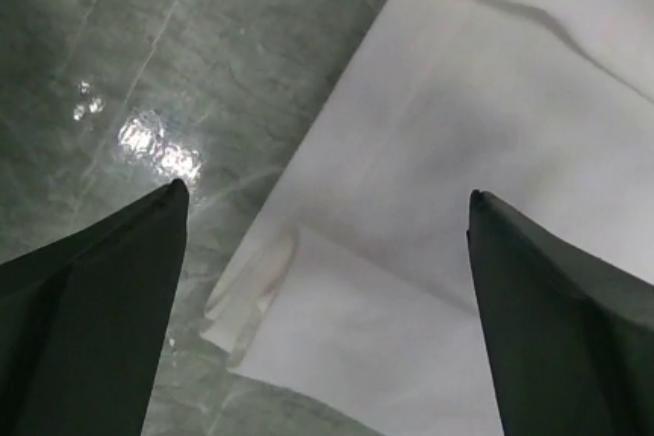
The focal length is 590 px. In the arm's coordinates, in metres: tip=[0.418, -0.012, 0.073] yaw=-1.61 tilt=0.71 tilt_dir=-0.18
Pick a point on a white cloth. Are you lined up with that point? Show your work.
White cloth: pixel (341, 305)
Spot straight below the gripper: (314, 151)
Error right in the image ~ 0.010 m
Error up in the image ~ -0.060 m
Image right, in the arm's axes = (cos(yaw), sin(yaw)) = (cos(-1.61), sin(-1.61)) = (-0.039, -0.999)
Image up, in the arm's axes = (-sin(yaw), cos(yaw)) = (0.999, -0.039)
Move = error right * image right + error up * image up = 0.010 * (-0.039, -0.999) + (-0.060) * (0.999, -0.039) = (-0.060, -0.008) m
New position = tip + move = (0.418, -0.012) + (-0.060, -0.008) = (0.358, -0.020) m
Length of the move = sqrt((-0.060)**2 + (-0.008)**2) = 0.061 m
Lined up (within 0.02 m)? 0.061 >= 0.02, so no
